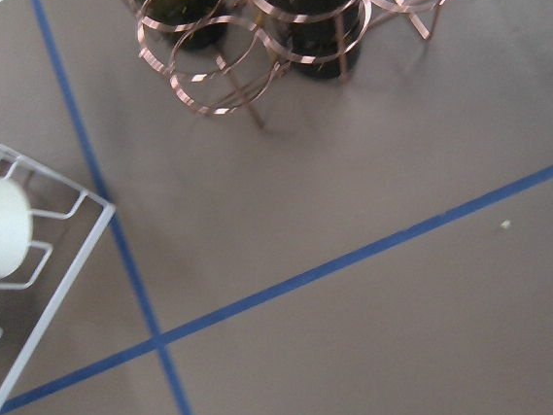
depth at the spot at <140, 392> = 38.8 cm
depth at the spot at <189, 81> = 43.6 cm
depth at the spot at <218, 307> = 39.1 cm
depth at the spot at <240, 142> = 41.5 cm
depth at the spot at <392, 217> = 38.2 cm
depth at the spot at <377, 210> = 38.5 cm
